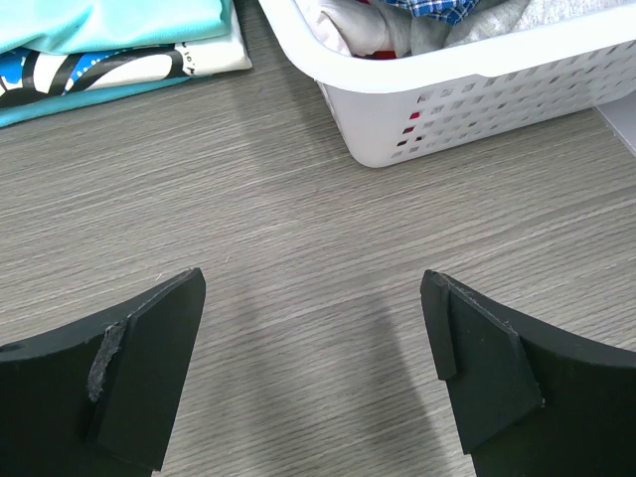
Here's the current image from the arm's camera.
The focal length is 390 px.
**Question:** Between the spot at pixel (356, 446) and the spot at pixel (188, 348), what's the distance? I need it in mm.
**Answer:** It comes to 90 mm.

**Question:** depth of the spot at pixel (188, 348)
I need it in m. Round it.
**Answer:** The camera is 0.13 m from the spot at pixel (188, 348).

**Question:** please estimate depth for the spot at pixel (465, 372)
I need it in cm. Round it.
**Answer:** Approximately 11 cm.

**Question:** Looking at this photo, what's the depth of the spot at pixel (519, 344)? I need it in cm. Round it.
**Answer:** Depth: 8 cm.

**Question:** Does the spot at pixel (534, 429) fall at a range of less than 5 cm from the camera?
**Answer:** Nope.

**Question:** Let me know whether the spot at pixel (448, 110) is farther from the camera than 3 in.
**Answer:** Yep.

